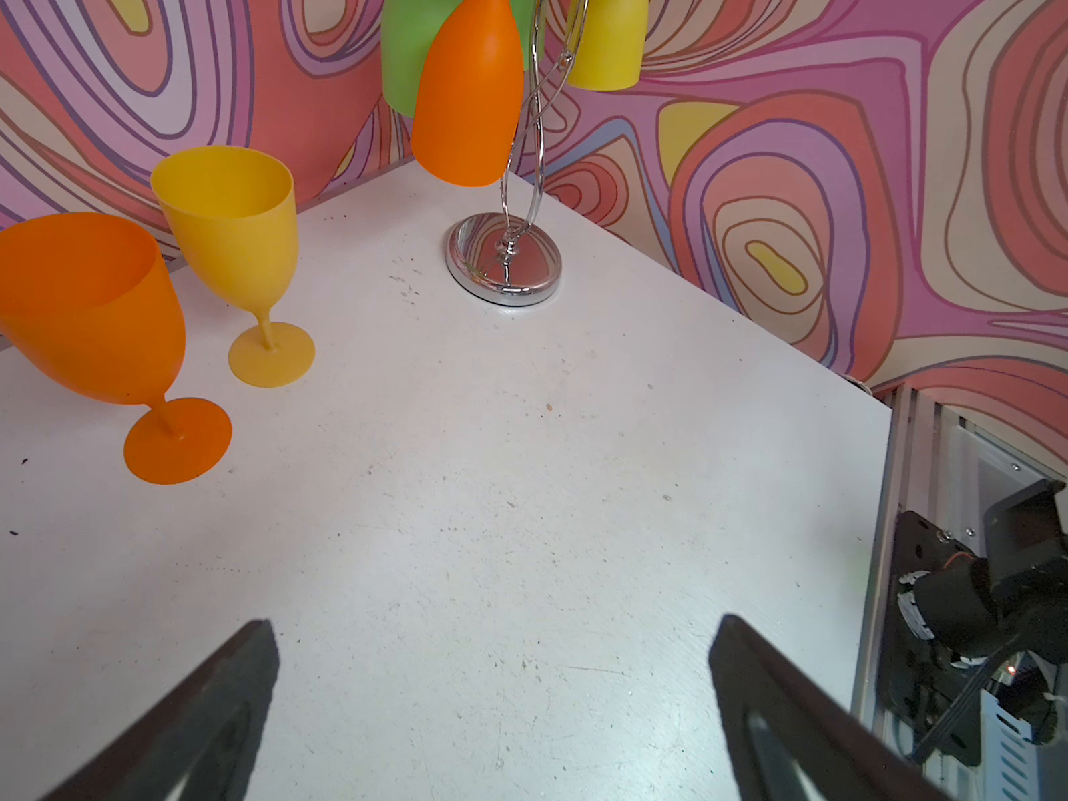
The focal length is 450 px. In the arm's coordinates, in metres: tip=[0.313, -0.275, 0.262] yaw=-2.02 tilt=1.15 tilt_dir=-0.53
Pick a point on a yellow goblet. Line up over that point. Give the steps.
Yellow goblet: at (226, 190)
Spot straight below the gripper: (412, 739)
Offset right in the picture ≈ -0.175 m
Offset up in the picture ≈ 0.298 m
Picture right, in the arm's axes = (cos(yaw), sin(yaw)) = (cos(-2.02), sin(-2.02)) = (-0.434, -0.901)
Picture up, in the arm's axes = (-sin(yaw), cos(yaw)) = (0.901, -0.434)
Move = offset right * picture right + offset up * picture up = -0.175 * (-0.434, -0.901) + 0.298 * (0.901, -0.434) = (0.344, 0.028) m
Target = tip + move = (0.313, -0.275) + (0.344, 0.028) = (0.657, -0.247) m
Distance to move = sqrt(0.344^2 + 0.028^2) = 0.345 m
Lined up already (within 0.02 m)? 0.345 >= 0.02, so no
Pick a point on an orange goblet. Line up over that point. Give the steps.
Orange goblet: at (66, 279)
Spot straight below the gripper: (412, 739)
Offset right in the picture ≈ -0.232 m
Offset up in the picture ≈ 0.197 m
Picture right, in the arm's axes = (cos(yaw), sin(yaw)) = (cos(-2.02), sin(-2.02)) = (-0.434, -0.901)
Picture up, in the arm's axes = (-sin(yaw), cos(yaw)) = (0.901, -0.434)
Move = offset right * picture right + offset up * picture up = -0.232 * (-0.434, -0.901) + 0.197 * (0.901, -0.434) = (0.278, 0.124) m
Target = tip + move = (0.313, -0.275) + (0.278, 0.124) = (0.591, -0.151) m
Distance to move = sqrt(0.278^2 + 0.124^2) = 0.304 m
Lined up already (within 0.02 m)? 0.304 >= 0.02, so no
